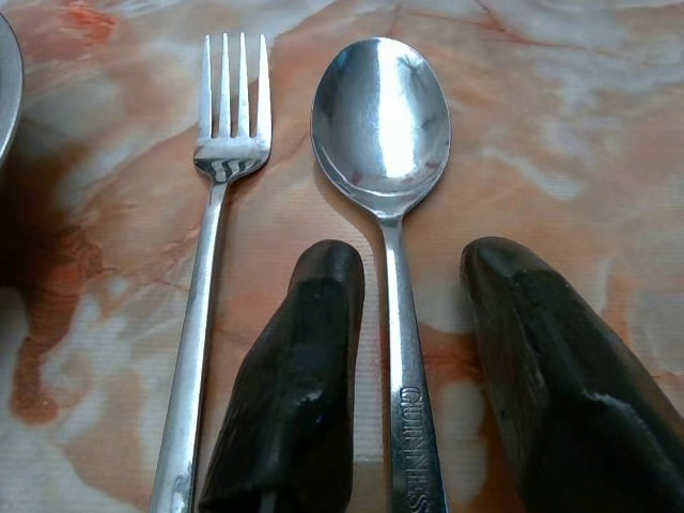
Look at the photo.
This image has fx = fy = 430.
Operator: Which has the larger distance to the camera, the spoon at pixel (387, 160) or the surface at (211, 415)?
Robot: spoon at pixel (387, 160)
Operator: For the log: distance between the fork at pixel (211, 229) and the spoon at pixel (387, 160)? [cm]
Robot: 5.5
Operator: So how far away from us is the fork at pixel (211, 229) in this picture? [cm]
Robot: 11.4
